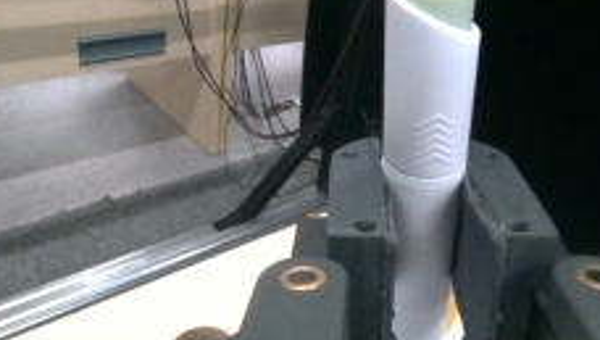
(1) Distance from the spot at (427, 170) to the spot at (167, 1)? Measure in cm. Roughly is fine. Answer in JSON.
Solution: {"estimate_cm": 142}
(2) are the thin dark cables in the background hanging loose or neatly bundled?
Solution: They're hanging loose in untidy curves.
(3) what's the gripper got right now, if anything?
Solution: a white tube with raised chevron marks
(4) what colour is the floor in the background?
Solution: The floor is grey, with lighter and darker areas.
